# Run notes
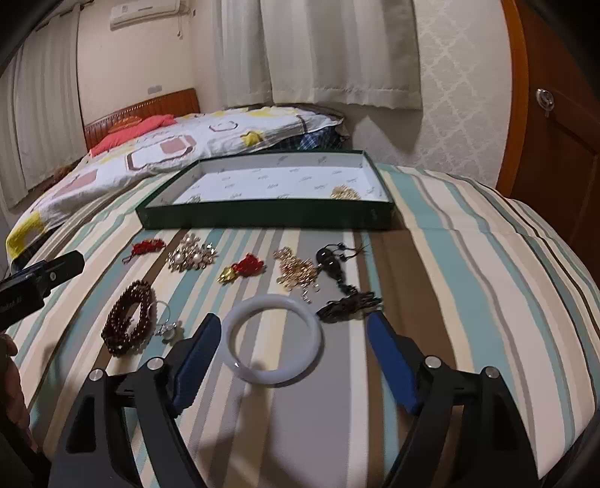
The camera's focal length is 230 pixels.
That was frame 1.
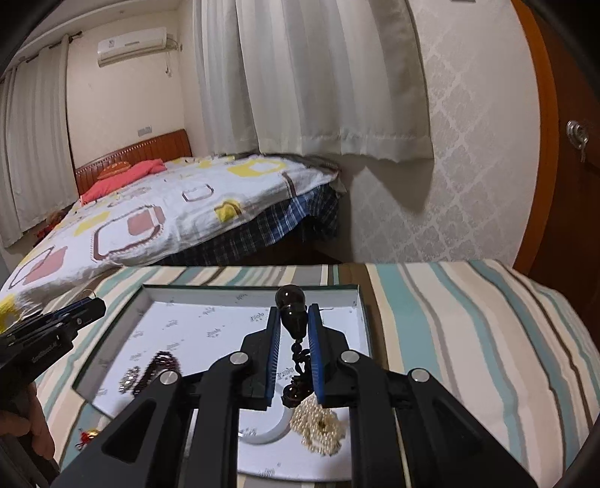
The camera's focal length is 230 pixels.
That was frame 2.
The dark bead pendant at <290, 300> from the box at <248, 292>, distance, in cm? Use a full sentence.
The segment joining the dark bead pendant at <290, 300> and the box at <248, 292> has a length of 17.3 centimeters.

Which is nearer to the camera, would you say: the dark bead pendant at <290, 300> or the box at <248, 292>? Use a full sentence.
Of the two, the dark bead pendant at <290, 300> and the box at <248, 292>, the one nearest the camera is the dark bead pendant.

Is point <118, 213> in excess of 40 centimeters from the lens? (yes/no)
Yes.

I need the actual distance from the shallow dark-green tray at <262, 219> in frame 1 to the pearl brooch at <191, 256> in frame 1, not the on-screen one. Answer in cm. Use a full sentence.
The Euclidean distance from the shallow dark-green tray at <262, 219> in frame 1 to the pearl brooch at <191, 256> in frame 1 measures 8.7 centimeters.

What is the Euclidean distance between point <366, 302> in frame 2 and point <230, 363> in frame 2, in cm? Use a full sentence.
Between point <366, 302> in frame 2 and point <230, 363> in frame 2, the distance is 24.9 centimeters.

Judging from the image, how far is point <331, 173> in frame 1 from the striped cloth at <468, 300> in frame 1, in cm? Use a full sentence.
In the real scene, point <331, 173> in frame 1 and the striped cloth at <468, 300> in frame 1 are separated by 29.8 centimeters, point to point.

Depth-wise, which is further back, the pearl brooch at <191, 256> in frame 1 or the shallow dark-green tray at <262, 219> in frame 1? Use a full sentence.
Of the pair the pearl brooch at <191, 256> in frame 1 and the shallow dark-green tray at <262, 219> in frame 1, the one farther out is the shallow dark-green tray.

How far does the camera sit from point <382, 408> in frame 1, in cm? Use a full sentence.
Along the camera's viewing axis, point <382, 408> in frame 1 is 10.6 centimeters out.

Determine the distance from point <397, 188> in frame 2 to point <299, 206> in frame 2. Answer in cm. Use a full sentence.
Going straight from point <397, 188> in frame 2 to point <299, 206> in frame 2 covers 34.5 centimeters.

